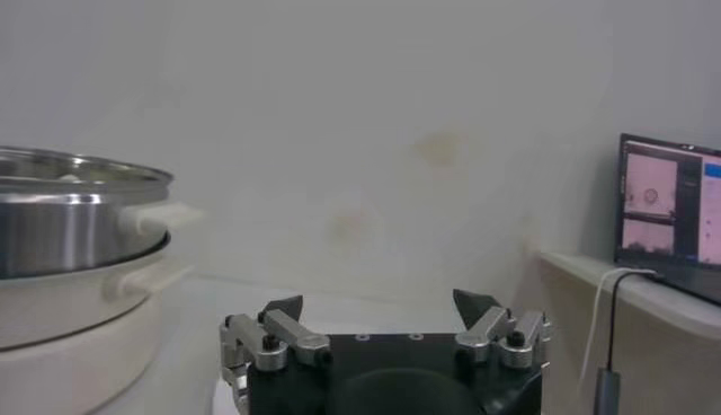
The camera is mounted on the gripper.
Estimate how far from the lens the laptop seen at (668, 213) is. (in cm) A rough figure will do. -> 71 cm
Between pixel (49, 159) and pixel (150, 59), which is at greater depth? -> pixel (150, 59)
The laptop seen at (668, 213) and pixel (134, 142): distance? (in cm) A rough figure will do. -> 103 cm
Along the camera's optical axis, how much farther is pixel (641, 111) than pixel (85, 263)? (in cm) A rough figure will do. -> 44 cm
